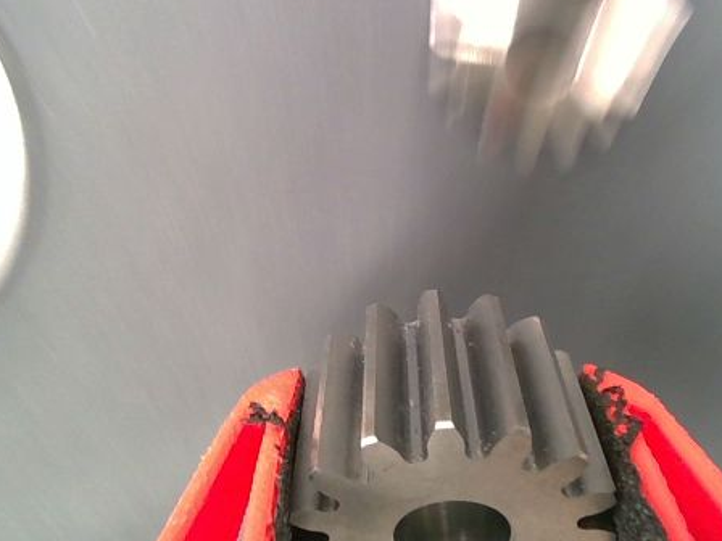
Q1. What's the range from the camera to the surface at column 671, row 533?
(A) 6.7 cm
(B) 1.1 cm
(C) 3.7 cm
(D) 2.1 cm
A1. A

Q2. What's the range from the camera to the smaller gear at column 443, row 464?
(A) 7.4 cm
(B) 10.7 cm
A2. A

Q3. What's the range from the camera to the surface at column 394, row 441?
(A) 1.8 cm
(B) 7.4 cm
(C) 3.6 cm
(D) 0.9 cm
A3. B

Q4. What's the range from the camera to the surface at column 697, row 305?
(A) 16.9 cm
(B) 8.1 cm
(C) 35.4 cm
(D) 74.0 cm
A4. A

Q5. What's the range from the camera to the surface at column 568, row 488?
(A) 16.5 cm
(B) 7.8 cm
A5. B

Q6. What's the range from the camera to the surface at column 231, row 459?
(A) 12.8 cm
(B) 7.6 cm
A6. B

